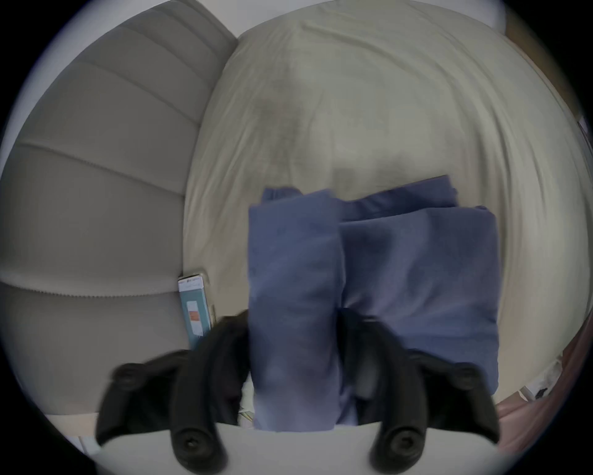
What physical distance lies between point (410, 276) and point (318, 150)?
155mm

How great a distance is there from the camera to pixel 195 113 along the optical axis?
10.89 inches

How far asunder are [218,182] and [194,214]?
6.8 centimetres

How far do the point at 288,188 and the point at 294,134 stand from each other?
74 mm

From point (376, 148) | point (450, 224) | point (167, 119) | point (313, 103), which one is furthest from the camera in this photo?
point (167, 119)

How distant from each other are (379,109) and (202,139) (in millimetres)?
312

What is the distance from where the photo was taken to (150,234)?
0.667 feet

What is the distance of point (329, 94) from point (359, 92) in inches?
1.58

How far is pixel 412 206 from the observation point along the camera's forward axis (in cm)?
13.2

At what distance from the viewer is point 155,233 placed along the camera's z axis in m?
0.21

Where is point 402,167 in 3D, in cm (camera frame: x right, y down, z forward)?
(10.0, -6.7, 13.9)

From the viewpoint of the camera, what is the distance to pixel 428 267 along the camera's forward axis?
0.12m

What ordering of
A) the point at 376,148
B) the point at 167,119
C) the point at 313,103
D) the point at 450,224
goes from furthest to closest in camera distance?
the point at 167,119 → the point at 313,103 → the point at 376,148 → the point at 450,224

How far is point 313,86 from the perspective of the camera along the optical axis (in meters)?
0.19

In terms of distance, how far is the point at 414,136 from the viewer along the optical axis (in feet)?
0.44

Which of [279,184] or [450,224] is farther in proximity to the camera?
[279,184]

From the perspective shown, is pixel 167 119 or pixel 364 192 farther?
pixel 167 119

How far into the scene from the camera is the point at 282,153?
0.633 feet

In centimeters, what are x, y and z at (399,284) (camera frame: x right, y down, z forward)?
(8.8, 3.9, 13.1)

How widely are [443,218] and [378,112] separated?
0.437 ft

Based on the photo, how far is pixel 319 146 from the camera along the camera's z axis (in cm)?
17.5

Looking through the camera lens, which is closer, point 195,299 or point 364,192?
point 364,192

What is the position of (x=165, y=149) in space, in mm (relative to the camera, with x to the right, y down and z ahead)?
(-229, -155, 224)
